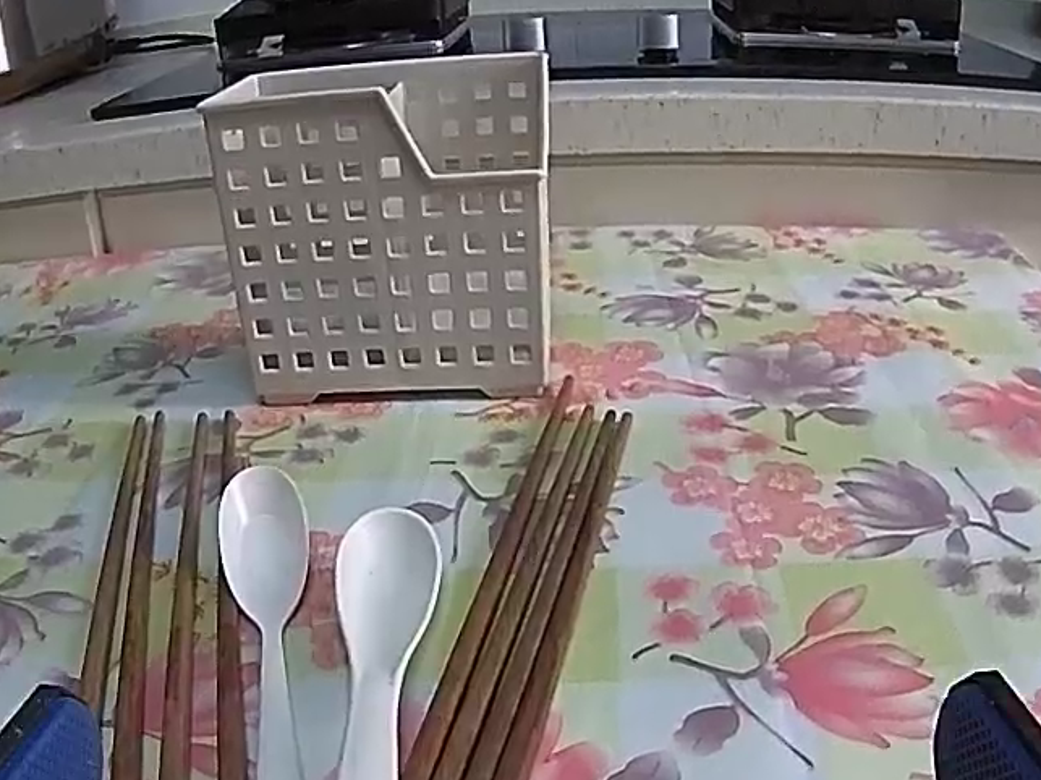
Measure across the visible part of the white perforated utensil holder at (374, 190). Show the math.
True size ≈ 14.2 cm
Edges: (224, 233), (545, 223)
Apparent size = sqrt((545 - 224)^2 + (233 - 223)^2) = 321 px
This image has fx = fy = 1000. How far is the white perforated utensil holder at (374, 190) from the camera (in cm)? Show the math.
Depth = focal length * true size / apparent size = 1000 * 14.2 / 321 = 44.2 cm
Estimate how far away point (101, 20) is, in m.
1.004
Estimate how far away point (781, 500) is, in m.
0.377
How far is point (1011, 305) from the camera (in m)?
0.539
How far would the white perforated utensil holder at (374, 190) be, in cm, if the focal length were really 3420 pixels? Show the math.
Depth = focal length * true size / apparent size = 3420 * 14.2 / 321 = 151.3 cm
